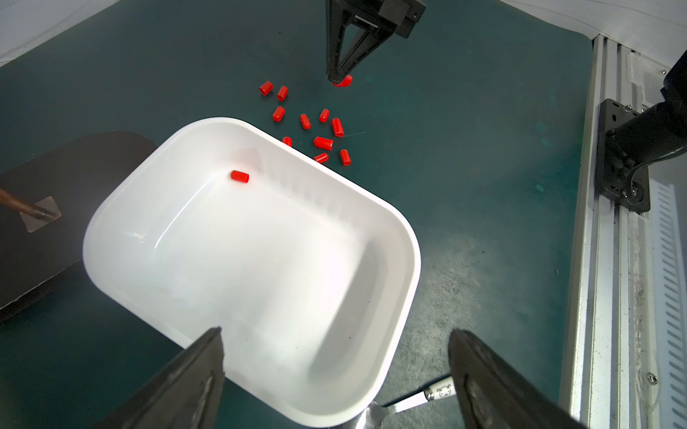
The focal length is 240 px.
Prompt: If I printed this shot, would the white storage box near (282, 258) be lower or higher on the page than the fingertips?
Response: higher

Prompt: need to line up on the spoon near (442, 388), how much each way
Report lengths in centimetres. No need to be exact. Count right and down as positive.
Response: +9, +15

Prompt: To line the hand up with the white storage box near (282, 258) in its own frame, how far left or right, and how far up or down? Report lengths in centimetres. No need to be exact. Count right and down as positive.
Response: -6, +7

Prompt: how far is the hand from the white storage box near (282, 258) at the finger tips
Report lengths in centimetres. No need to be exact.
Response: 16

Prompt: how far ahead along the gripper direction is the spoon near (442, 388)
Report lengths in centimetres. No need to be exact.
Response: 6

